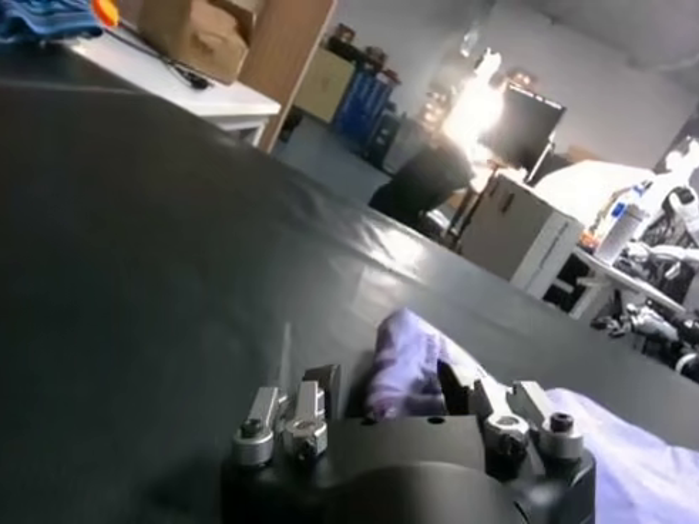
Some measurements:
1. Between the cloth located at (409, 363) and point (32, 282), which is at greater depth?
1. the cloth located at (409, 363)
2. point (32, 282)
1.
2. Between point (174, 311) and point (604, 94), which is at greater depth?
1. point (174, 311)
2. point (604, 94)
2.
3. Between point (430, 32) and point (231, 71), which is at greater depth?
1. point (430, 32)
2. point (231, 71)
1.
